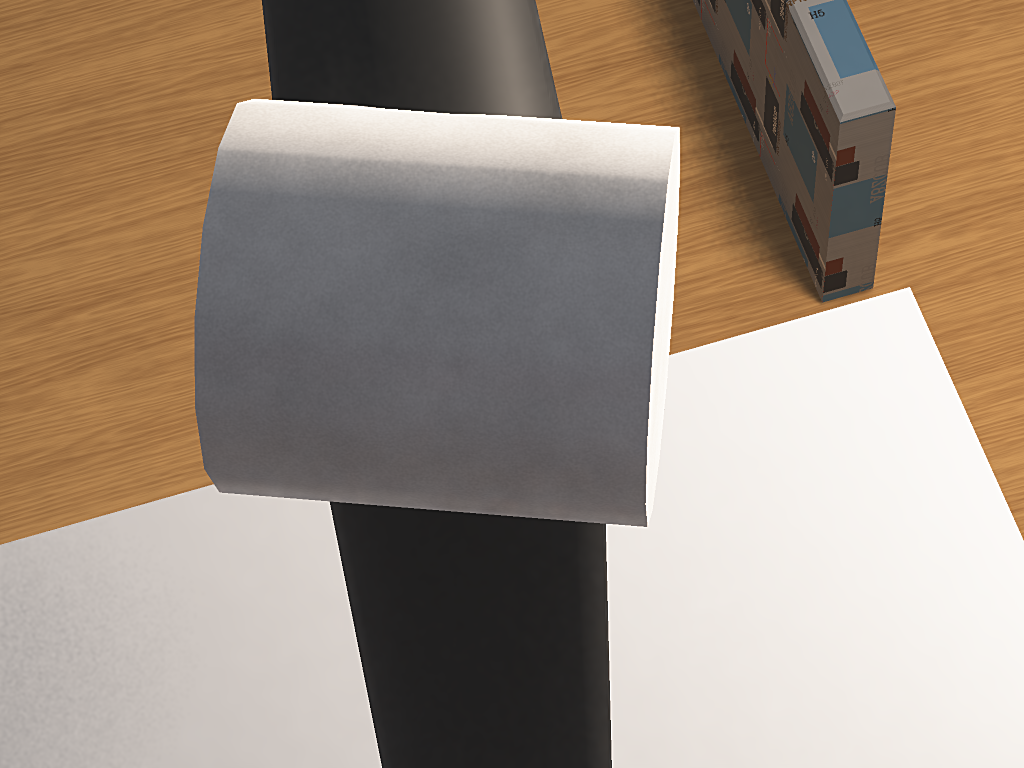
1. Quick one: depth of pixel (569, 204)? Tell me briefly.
Estimated at 2.0 ft.
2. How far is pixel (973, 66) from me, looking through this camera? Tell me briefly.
Maybe 8.4 ft.
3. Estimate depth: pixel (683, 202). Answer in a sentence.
I'd say 8.2 ft.
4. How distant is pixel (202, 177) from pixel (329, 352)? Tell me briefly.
Roughly 6.4 ft in a straight line.
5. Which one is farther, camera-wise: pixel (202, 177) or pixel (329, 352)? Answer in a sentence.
Pixel (202, 177) sits farther back.
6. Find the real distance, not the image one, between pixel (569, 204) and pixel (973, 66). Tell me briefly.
About 6.6 ft apart.
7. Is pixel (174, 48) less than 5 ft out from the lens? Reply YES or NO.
NO
